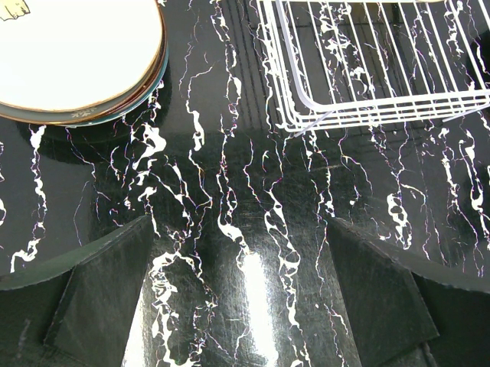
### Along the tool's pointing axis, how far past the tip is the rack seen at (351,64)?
Roughly 33.2 centimetres.

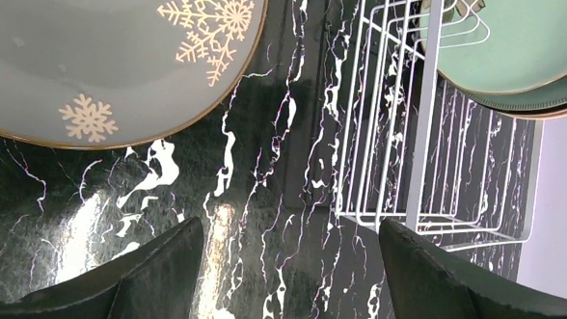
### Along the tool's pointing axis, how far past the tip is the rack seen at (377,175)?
Roughly 20.8 centimetres.

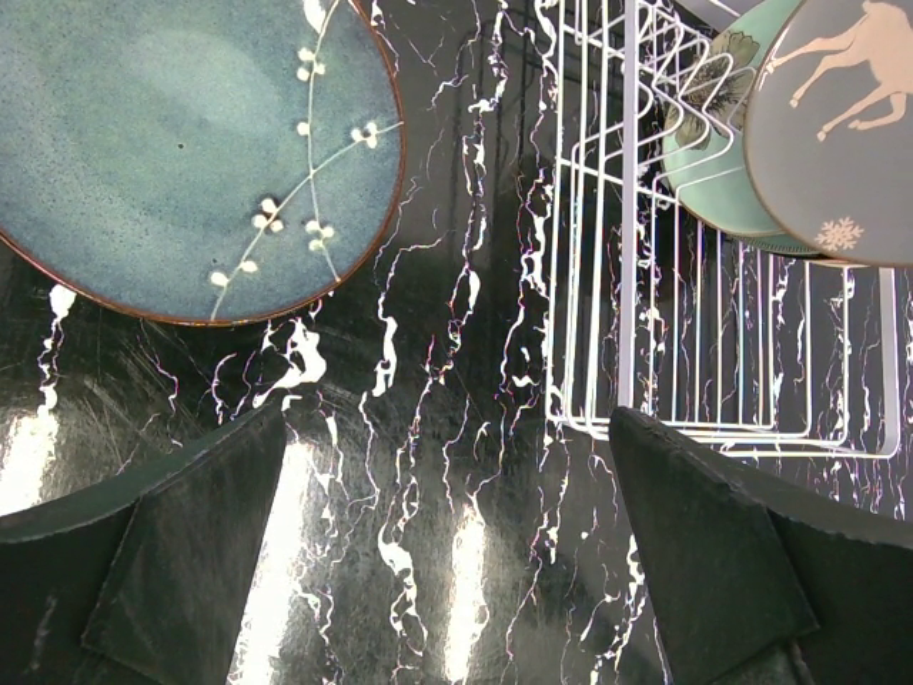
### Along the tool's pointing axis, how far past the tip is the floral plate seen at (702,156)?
Roughly 33.6 centimetres.

